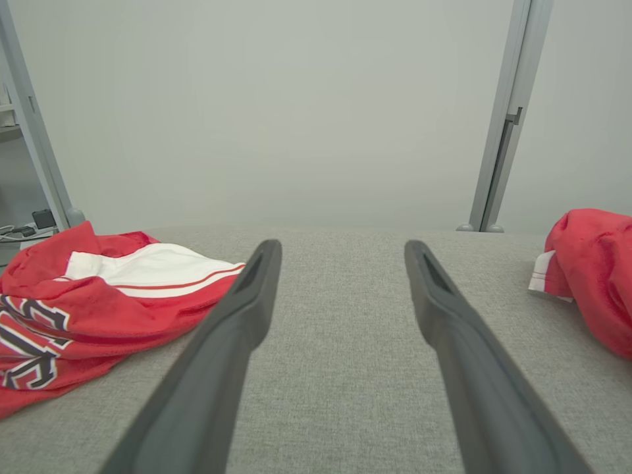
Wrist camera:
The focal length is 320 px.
From the camera, how far is point x=4, y=135 (centimeters)? Just the number.
251.5
please estimate depth for point x=621, y=175
In centimeters, please. Just the number.
60.9
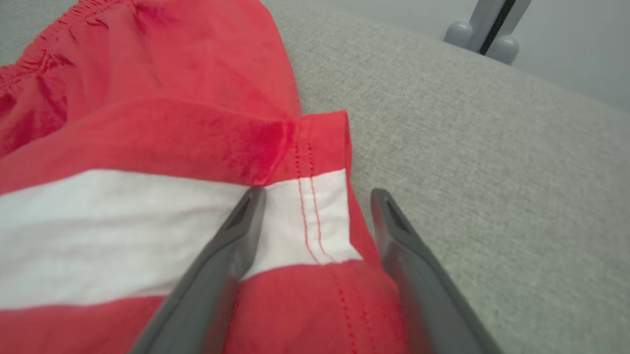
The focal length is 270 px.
From the camera, how far is point x=494, y=218 (centimeters)? Just the number.
11.1
please estimate depth for point x=490, y=292
In centimeters, please. Just the number.
9.5
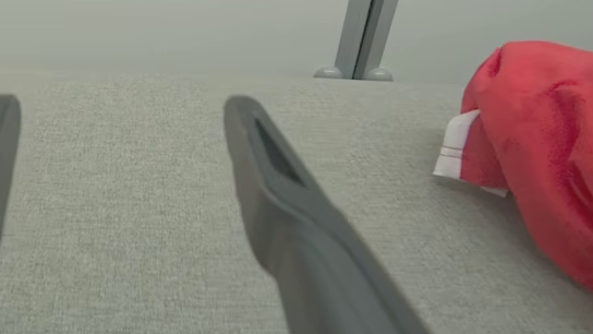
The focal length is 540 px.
From the camera, how far is point x=88, y=315 (centimeters)? Just the number.
22.6
please estimate depth for point x=443, y=14
In centimeters, please. Just the number.
77.4
